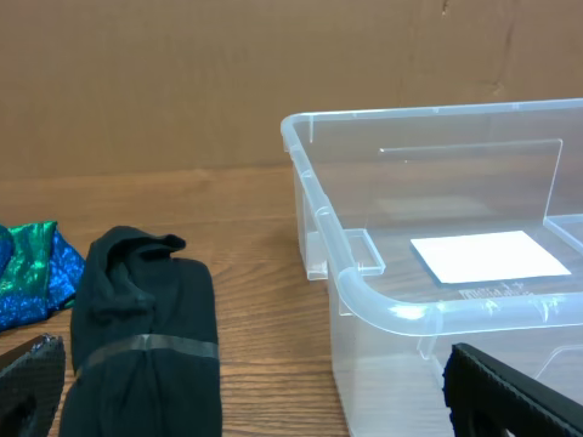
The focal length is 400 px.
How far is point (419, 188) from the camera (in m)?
0.412
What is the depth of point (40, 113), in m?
0.574
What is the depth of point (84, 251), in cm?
43.8
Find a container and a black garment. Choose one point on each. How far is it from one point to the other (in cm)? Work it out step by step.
Container: at (474, 169), depth ≈ 40.5 cm
Black garment: at (145, 392), depth ≈ 24.8 cm
Offset across the image ≈ 33.7 cm
Depth offset = 40.5 − 24.8 = 15.7 cm
Total distance = √(offset across the image² + depth offset²) = √(33.7² + 15.7²) = 37.2 cm
